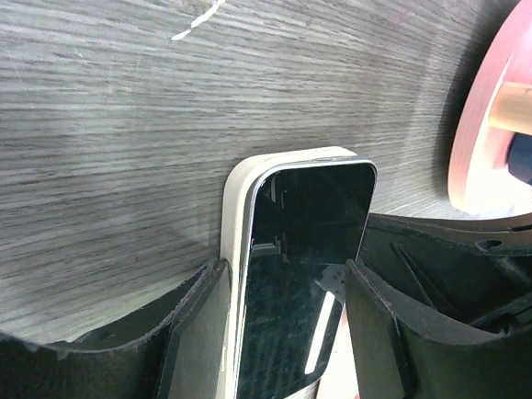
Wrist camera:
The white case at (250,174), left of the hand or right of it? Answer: I'm going with left.
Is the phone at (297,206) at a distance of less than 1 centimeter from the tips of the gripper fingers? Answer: no
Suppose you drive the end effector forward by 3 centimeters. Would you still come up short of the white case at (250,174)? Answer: no
